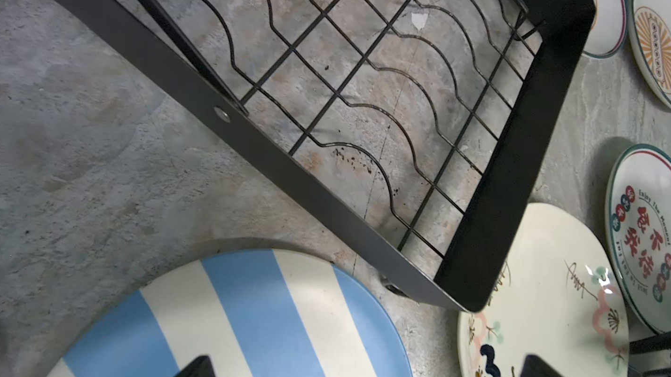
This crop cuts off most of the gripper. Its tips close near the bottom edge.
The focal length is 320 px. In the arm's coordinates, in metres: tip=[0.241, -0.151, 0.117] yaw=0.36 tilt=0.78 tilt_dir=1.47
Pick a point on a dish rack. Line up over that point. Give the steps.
Dish rack: pixel (365, 35)
Going straight down, the gripper lands at: (291, 316)
Offset right in the image ≈ 0.044 m
Offset up in the image ≈ 0.183 m
Image right, in the arm's axes = (cos(yaw), sin(yaw)) = (cos(0.36), sin(0.36)) = (0.936, 0.352)
Image up, in the arm's axes = (-sin(yaw), cos(yaw)) = (-0.352, 0.936)
Move = offset right × image right + offset up × image up = 0.044 × (0.936, 0.352) + 0.183 × (-0.352, 0.936) = (-0.023, 0.187) m
Target = tip + move = (0.241, -0.151) + (-0.023, 0.187) = (0.218, 0.036) m
Length of the move = √((-0.023)² + 0.187²) = 0.188 m
Already lined up (within 0.02 m)? 0.188 ≥ 0.02, so no
